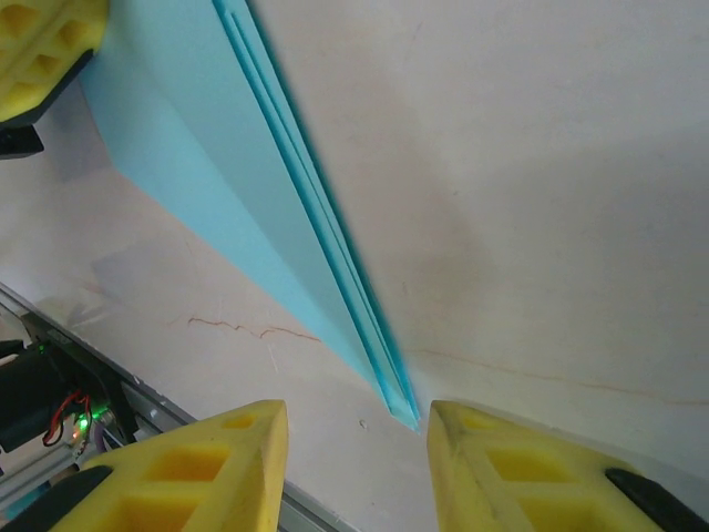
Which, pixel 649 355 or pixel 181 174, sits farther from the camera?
pixel 181 174

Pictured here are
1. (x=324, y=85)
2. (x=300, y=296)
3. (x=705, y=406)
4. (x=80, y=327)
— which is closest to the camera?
(x=705, y=406)

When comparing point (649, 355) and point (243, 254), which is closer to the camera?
point (649, 355)

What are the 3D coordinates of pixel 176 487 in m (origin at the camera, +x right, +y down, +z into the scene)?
(-0.024, 0.031, 0.060)

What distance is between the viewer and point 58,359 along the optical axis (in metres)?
0.340

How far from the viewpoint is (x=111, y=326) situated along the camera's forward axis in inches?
9.94

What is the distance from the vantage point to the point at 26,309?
444 mm

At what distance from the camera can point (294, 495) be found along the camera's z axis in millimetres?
174

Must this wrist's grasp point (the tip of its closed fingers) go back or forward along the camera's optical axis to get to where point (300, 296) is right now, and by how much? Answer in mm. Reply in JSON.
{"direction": "forward", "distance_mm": 23}

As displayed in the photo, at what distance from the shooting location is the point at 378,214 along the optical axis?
3.47 inches

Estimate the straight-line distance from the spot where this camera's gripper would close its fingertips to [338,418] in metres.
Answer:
0.037

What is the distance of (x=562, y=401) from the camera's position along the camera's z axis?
0.078 metres

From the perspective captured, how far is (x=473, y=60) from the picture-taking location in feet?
0.212

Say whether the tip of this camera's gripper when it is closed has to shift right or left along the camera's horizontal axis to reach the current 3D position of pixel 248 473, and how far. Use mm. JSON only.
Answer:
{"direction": "left", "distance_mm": 17}

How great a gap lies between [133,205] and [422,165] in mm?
131

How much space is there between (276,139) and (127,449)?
68mm

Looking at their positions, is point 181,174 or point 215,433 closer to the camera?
point 215,433

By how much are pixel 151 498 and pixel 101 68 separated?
0.137 meters

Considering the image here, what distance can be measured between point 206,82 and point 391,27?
2.23 inches

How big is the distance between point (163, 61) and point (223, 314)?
0.263 ft

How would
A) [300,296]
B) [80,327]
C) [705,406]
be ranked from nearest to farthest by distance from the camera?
[705,406] → [300,296] → [80,327]

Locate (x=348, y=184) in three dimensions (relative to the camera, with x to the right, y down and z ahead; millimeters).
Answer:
(-1, -17, 90)

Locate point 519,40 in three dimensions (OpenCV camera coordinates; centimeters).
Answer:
(2.3, -3.1, 6.0)

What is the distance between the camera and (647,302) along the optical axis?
2.44 inches

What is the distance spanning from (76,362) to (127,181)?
0.771 ft

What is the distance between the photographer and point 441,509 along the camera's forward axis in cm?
8.3

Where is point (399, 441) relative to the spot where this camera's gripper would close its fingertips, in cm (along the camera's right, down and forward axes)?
(1.1, 1.3, 2.0)
